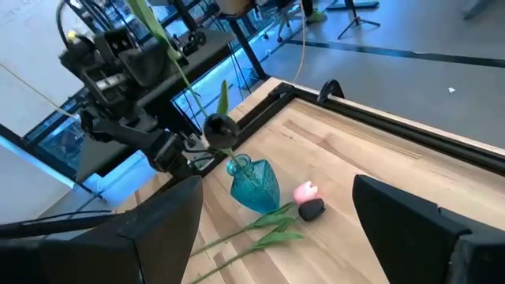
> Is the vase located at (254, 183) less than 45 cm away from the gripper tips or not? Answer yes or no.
Yes.
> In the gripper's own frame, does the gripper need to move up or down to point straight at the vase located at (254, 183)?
Down.
